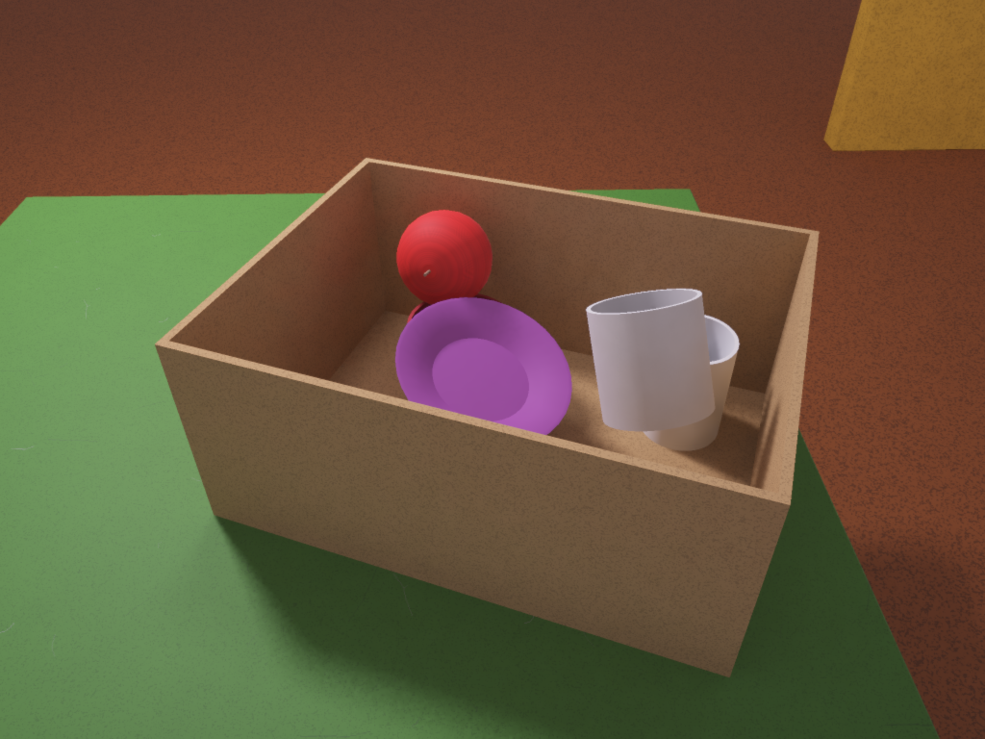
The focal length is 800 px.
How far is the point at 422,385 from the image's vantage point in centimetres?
60.6

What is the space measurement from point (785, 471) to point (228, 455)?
0.374 meters

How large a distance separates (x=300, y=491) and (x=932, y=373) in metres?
1.592

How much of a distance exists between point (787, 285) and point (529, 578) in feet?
1.081

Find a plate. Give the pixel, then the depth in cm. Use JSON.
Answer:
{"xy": [485, 364], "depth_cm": 64.2}

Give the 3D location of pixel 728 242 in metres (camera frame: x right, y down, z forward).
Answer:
(0.194, -0.105, 0.655)

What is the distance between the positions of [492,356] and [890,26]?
2.292m

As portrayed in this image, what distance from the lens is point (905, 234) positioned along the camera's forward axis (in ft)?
7.166

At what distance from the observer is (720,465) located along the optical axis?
0.664 m

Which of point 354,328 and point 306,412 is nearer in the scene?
point 306,412

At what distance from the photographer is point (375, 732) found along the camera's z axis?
49.4 centimetres

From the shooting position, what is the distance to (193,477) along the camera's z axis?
660 millimetres

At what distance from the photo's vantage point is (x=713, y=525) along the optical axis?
1.449 ft

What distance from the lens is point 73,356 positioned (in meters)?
0.785

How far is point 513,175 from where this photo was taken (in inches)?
97.30

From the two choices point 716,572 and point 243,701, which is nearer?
point 716,572

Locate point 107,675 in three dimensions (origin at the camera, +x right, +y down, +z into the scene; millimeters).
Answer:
(-254, 201, 524)
